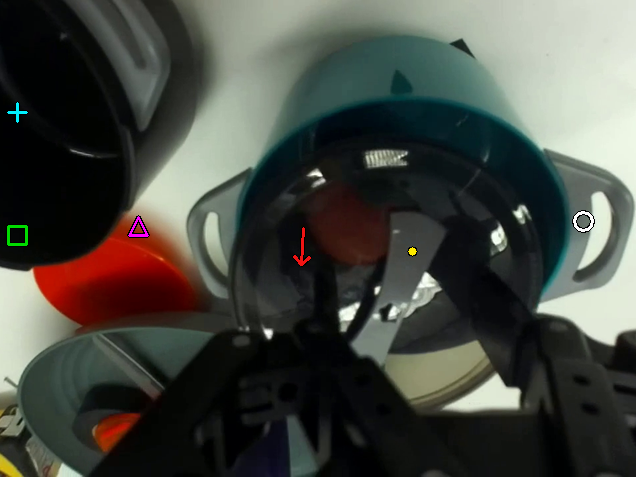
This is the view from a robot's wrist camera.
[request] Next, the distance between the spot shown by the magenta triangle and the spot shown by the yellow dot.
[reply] approximately 7.1 in
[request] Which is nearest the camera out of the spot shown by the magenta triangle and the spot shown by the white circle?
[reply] the spot shown by the white circle
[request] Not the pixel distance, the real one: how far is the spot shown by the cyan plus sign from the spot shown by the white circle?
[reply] approximately 9.5 in
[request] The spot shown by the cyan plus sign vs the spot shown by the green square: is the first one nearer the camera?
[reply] no
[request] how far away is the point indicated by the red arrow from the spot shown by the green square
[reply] approximately 4.6 in
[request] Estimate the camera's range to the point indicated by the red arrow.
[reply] approximately 6.6 in
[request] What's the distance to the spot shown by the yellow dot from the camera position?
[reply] approximately 6.1 in
